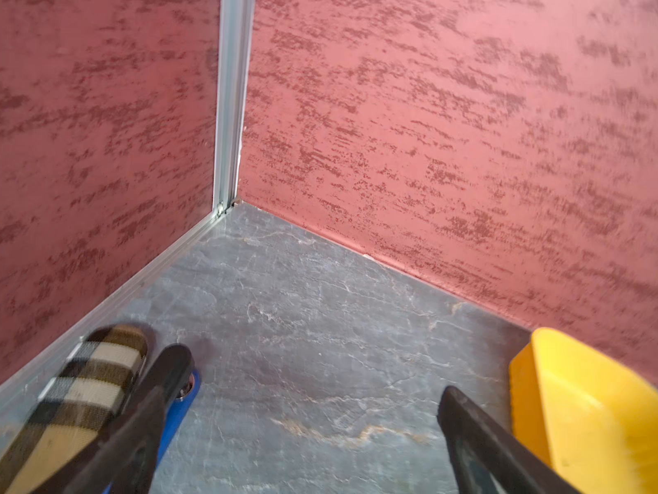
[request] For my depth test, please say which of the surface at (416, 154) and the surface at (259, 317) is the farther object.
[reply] In this photo, of the surface at (416, 154) and the surface at (259, 317), the more distant one is the surface at (416, 154).
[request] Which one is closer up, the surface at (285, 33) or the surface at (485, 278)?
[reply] Looking at the surface at (285, 33) and the surface at (485, 278), what sits nearer the lens is the surface at (285, 33).
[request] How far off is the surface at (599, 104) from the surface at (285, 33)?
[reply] Going straight from the surface at (285, 33) to the surface at (599, 104) covers 15.8 inches.
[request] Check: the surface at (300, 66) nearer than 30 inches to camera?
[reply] yes
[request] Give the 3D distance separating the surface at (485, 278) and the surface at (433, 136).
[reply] From the surface at (485, 278) to the surface at (433, 136) it is 10.0 inches.
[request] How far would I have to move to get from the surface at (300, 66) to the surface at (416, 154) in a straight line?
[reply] The surface at (416, 154) lies at a distance from the surface at (300, 66) of about 8.4 inches.
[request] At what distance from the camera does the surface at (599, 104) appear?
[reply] In camera coordinates, the surface at (599, 104) has a depth of 14.0 inches.
